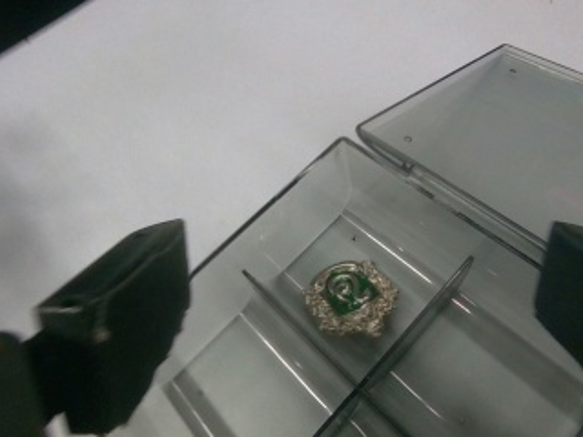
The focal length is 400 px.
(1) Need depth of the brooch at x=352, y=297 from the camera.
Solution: roughly 148mm
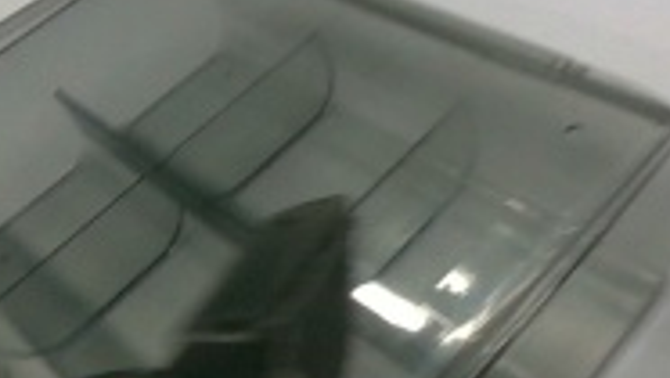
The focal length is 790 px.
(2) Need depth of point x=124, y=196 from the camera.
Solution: roughly 250mm
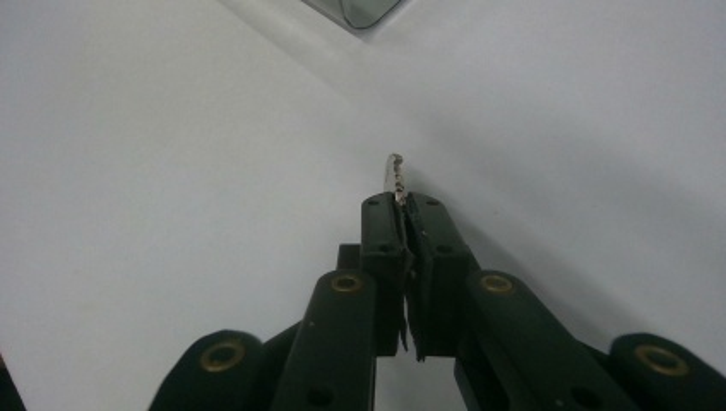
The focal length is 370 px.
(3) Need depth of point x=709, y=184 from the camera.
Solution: roughly 120mm
